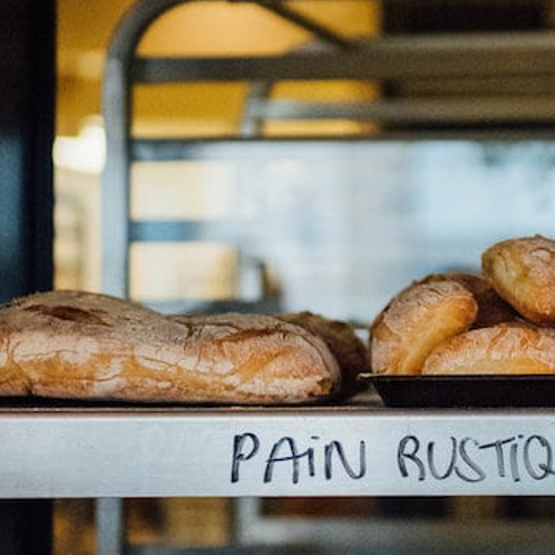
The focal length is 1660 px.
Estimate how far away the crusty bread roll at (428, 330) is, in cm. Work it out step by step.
Opposite edges: (371, 368), (467, 283)
True size: about 10.2 cm
Apparent size = sqrt((467 - 371)^2 + (368 - 283)^2) = 128 px
Distance from the camera = focal length * true size / apparent size = 1660 * 10.2 / 128 = 132.3 cm
